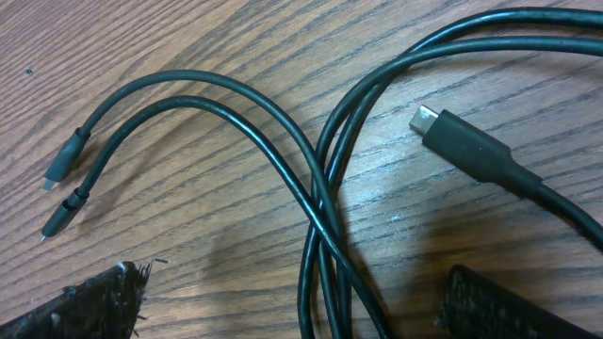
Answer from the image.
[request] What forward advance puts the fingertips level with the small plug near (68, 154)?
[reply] 0.066m.
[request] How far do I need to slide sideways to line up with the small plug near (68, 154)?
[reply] 0.114m left.
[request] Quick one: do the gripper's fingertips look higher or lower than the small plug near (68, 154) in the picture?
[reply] Lower.
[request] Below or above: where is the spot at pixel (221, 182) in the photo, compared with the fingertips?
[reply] Above.
